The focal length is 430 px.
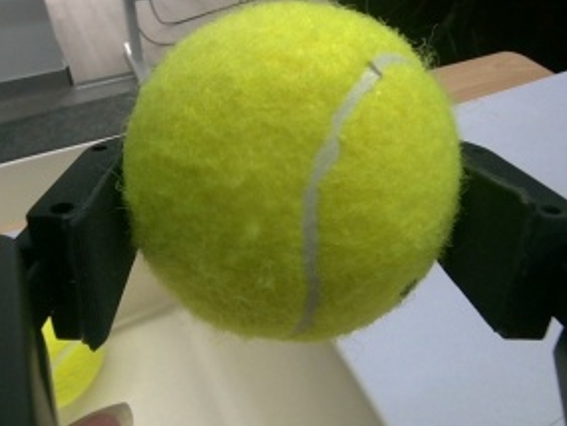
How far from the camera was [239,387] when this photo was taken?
0.273m

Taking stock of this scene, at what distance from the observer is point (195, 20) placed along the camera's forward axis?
207.2cm

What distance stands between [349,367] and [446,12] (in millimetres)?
1726

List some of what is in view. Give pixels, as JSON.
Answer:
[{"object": "yellow tennis ball", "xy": [293, 170]}]

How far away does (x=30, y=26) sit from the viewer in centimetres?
139.2

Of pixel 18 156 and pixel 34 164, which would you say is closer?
pixel 34 164

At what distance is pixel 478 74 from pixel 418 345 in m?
0.469

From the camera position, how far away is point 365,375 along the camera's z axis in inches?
11.63

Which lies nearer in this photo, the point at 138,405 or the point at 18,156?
the point at 138,405

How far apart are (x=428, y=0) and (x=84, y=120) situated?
1349 millimetres

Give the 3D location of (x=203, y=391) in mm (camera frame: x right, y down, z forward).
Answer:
(-51, 114, 276)

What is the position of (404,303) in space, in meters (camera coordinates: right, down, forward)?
(0.092, 0.069, 0.338)

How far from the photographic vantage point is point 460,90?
59.9 cm

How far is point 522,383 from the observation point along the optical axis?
12.09 inches

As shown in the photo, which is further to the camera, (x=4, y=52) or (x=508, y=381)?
(x=4, y=52)

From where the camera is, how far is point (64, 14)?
6.578 ft

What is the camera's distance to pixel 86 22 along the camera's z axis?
77.41 inches

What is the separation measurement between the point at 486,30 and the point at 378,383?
147.4cm
